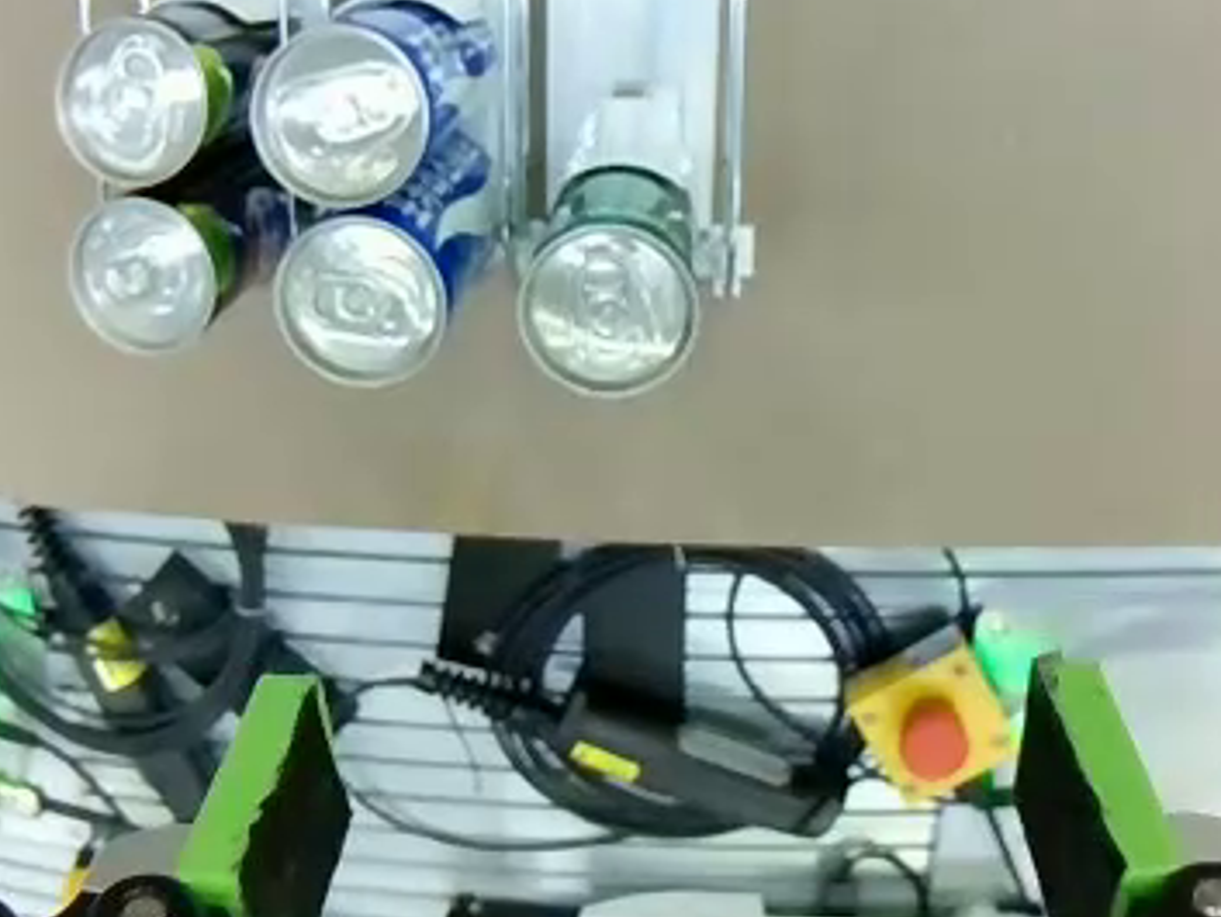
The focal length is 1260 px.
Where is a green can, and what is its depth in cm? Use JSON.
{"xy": [610, 285], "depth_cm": 35.4}
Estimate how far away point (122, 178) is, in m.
0.360
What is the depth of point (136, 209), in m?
0.363
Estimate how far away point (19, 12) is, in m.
0.461
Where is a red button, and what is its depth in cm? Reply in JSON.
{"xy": [932, 738], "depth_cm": 63.2}
